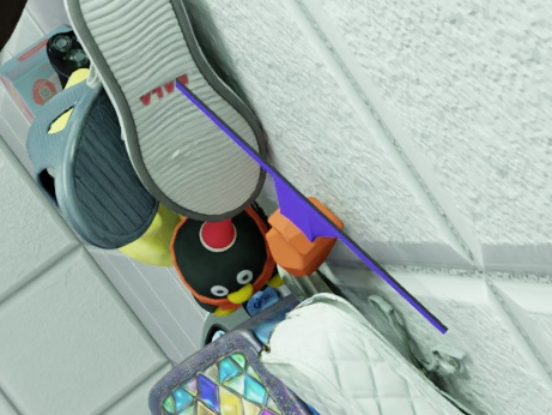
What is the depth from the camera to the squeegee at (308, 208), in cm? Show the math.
Edges: (174, 81), (445, 334)
True span parallel to the image plane ~ 27.5 cm
Span in pixels = sqrt((445 - 174)**2 + (334 - 81)**2) = 371 px
Focal length ~ 1100 px
Distance = focal length * true span / span in pixels = 1100 * 27.5 / 371 = 81.5 cm
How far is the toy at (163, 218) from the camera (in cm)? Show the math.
Edges: (65, 86), (173, 263)
True span parallel to the image plane ~ 20.5 cm
Span in pixels = sqrt((173 - 65)**2 + (263 - 86)**2) = 207 px
Distance = focal length * true span / span in pixels = 1100 * 20.5 / 207 = 108.9 cm
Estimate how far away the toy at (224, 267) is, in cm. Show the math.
Edges: (212, 221), (230, 314)
True span parallel to the image plane ~ 8.5 cm
Span in pixels = sqrt((230 - 212)**2 + (314 - 221)**2) = 95 px
Distance = focal length * true span / span in pixels = 1100 * 8.5 / 95 = 98.4 cm
